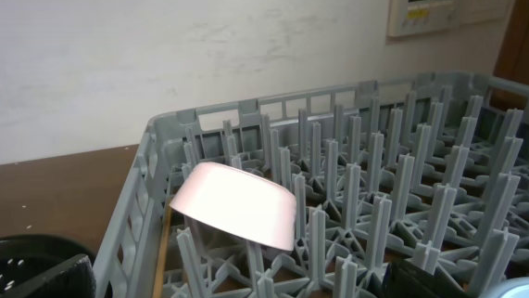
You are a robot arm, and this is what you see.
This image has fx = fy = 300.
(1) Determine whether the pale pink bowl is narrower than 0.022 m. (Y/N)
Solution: N.
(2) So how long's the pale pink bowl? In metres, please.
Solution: ~0.100 m.
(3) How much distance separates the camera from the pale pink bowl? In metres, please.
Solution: ~0.236 m.
